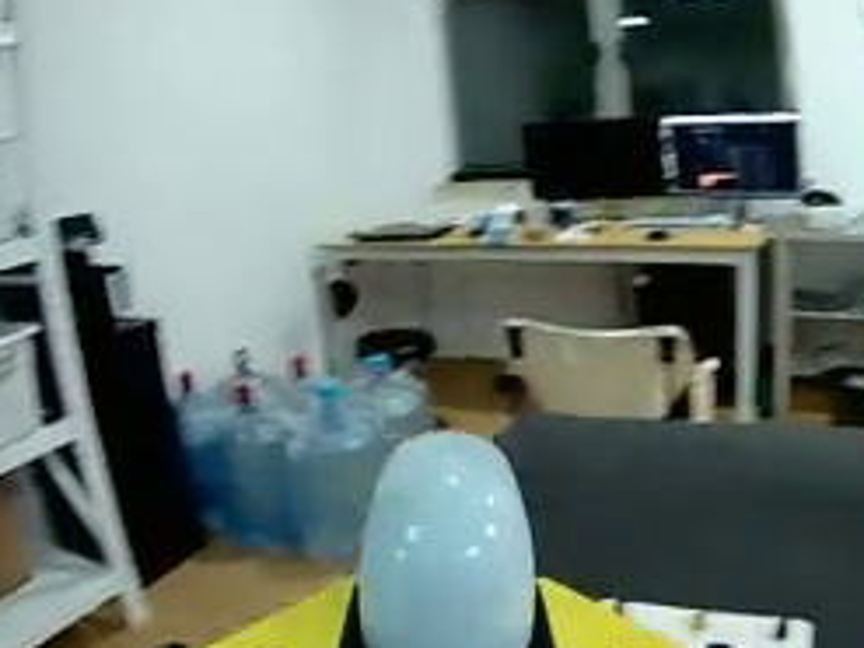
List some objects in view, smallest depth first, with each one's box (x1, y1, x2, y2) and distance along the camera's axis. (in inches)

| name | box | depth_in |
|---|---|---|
| beige chair | [504, 319, 721, 424] | 65.1 |
| clear plastic container | [287, 382, 388, 564] | 73.0 |
| clear plastic container | [224, 382, 297, 550] | 75.8 |
| wooden desk | [311, 224, 770, 424] | 86.9 |
| black computer monitor | [661, 112, 801, 196] | 104.1 |
| black computer monitor | [521, 116, 665, 200] | 113.0 |

